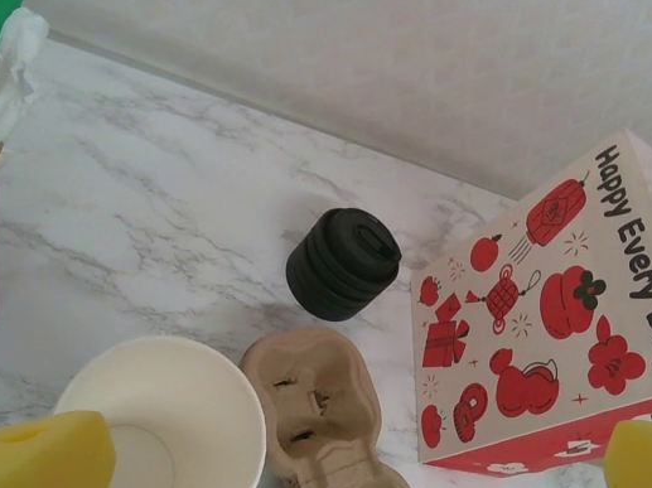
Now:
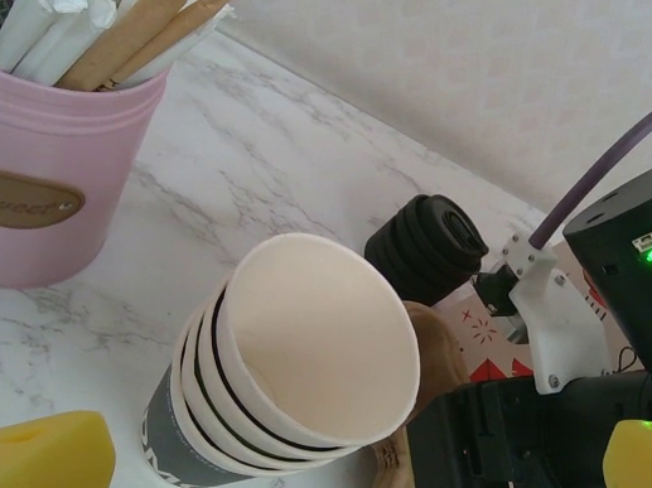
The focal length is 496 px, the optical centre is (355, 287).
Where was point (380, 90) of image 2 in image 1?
[287, 90]
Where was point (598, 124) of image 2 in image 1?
[515, 97]
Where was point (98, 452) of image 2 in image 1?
on the gripper
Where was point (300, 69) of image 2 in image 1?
[200, 81]
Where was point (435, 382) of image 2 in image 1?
[345, 403]
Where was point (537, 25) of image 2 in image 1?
[433, 11]
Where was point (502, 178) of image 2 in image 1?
[429, 158]
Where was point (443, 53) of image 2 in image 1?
[343, 48]
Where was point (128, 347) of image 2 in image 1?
[30, 420]
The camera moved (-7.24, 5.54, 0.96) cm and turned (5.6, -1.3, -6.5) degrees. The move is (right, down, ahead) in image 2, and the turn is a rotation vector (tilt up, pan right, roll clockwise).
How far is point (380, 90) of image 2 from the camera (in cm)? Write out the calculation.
Match in image 1: (287, 90)
Lens distortion: small
Corrected for the turn = (287, 90) rotated by (-5.6, 1.3, 6.5) degrees = (320, 139)
Parallax in x = 320 - 380 = -60 px
Pixels from centre = 320 - 355 = -35 px
Depth = (focal length * move right - pixels from centre * move ahead) / parallax = (496 * (-7.24) - (-35) * 0.96) / (-60) = (-3591.04 - (-33.6)) / (-60) = -3557.44 / (-60) = 59.3 cm
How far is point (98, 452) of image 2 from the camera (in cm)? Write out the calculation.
Match in image 1: it moves with the camera, so can't triangulate
Depth by eye ~ 9.1 cm
